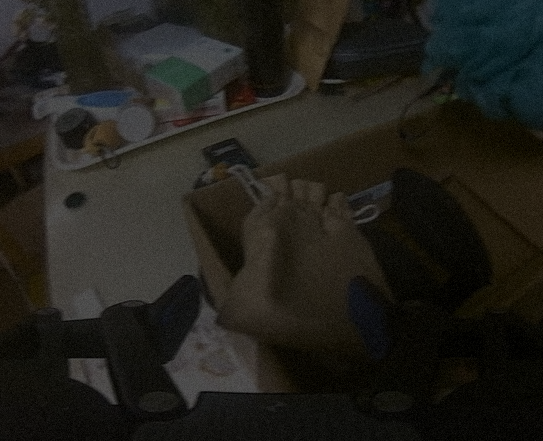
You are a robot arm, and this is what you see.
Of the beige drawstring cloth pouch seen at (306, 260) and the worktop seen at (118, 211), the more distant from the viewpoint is the worktop.
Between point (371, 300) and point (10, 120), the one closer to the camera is point (371, 300).
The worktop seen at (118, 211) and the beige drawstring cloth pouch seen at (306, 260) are 0.35 m apart.
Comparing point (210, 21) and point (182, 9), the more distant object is point (182, 9).
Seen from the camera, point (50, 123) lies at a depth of 0.62 m.
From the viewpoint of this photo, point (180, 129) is 0.56 m away.
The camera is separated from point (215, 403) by 0.06 m.
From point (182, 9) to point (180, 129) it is 0.56 m.
